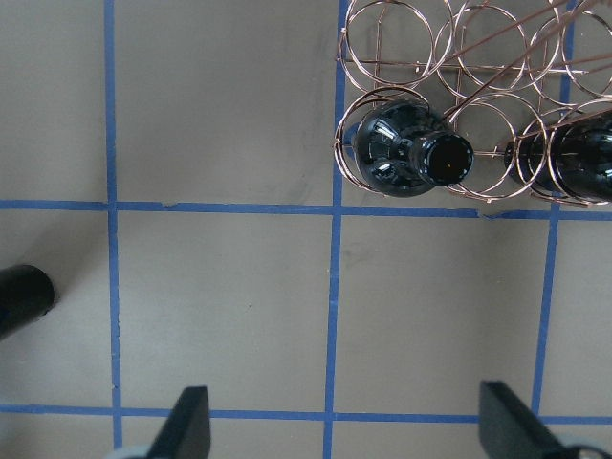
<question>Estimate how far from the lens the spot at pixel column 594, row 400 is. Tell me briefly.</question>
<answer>The camera is 51.4 cm from the spot at pixel column 594, row 400.</answer>
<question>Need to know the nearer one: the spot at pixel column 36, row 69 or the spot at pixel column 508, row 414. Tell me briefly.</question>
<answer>Looks like the spot at pixel column 508, row 414.</answer>
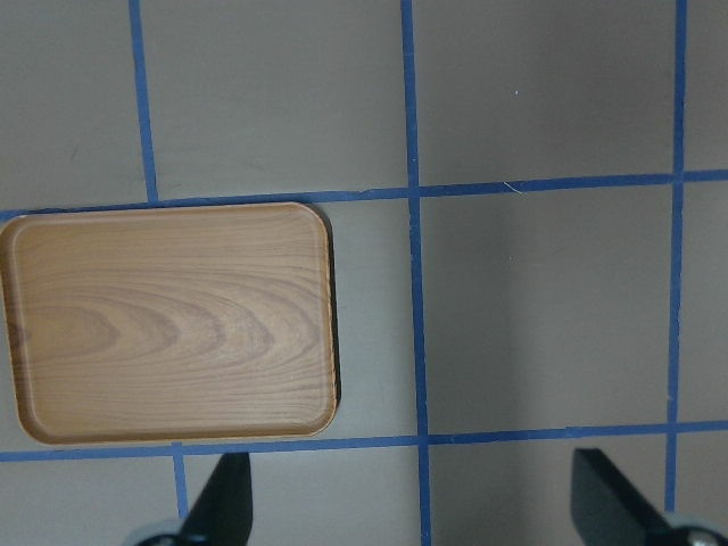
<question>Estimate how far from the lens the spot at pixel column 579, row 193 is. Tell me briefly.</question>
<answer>The camera is 49.0 cm from the spot at pixel column 579, row 193.</answer>
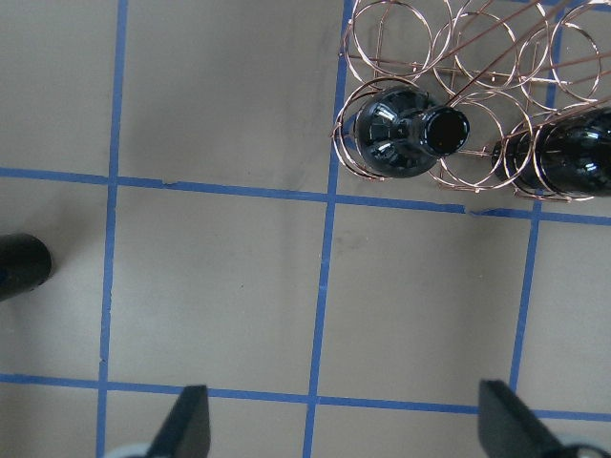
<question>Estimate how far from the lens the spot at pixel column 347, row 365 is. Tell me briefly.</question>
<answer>The camera is 52.5 cm from the spot at pixel column 347, row 365.</answer>
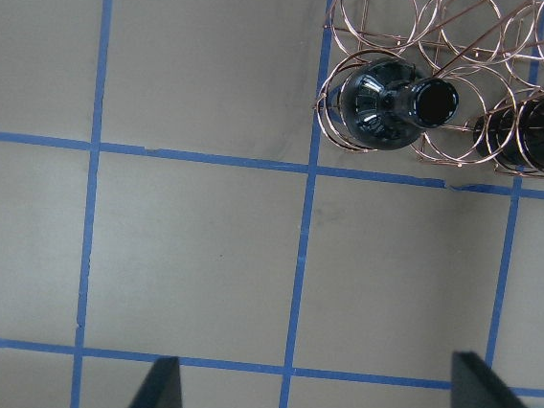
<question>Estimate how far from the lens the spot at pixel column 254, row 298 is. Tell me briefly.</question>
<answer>The camera is 52.1 cm from the spot at pixel column 254, row 298.</answer>
